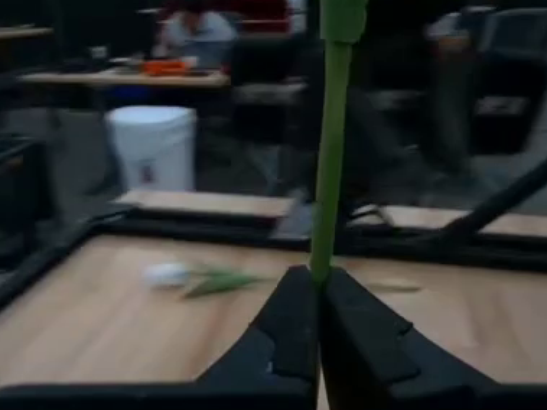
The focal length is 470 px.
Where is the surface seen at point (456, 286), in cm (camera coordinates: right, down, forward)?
(22.3, 9.9, 56.4)

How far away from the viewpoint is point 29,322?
52.5cm

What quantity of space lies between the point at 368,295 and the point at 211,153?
3.394 metres

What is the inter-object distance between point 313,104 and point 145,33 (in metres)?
3.679

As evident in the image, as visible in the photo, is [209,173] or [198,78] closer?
[198,78]

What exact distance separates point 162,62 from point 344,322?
299.4 centimetres

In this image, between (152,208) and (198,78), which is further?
(198,78)

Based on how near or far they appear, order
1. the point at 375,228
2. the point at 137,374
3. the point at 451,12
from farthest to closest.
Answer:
the point at 375,228 > the point at 137,374 > the point at 451,12

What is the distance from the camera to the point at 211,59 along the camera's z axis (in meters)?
2.883

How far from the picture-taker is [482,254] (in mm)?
601

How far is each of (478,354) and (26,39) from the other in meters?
3.859

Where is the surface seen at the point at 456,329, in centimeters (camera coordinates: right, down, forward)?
(19.5, 13.2, 49.0)

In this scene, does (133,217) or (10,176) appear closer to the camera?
(133,217)

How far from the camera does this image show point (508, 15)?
238.0 centimetres

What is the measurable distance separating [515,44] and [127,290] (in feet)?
8.451

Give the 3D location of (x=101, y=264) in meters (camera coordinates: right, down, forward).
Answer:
(-0.234, 0.082, 0.638)

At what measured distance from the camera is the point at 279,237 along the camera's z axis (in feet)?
2.144

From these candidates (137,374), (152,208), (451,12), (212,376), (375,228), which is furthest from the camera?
(152,208)

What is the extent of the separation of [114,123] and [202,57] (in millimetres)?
781

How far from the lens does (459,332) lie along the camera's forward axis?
48.5cm

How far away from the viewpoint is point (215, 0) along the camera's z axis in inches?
127.66

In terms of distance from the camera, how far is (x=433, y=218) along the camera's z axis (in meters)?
0.709

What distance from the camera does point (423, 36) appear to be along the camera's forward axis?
0.855 feet
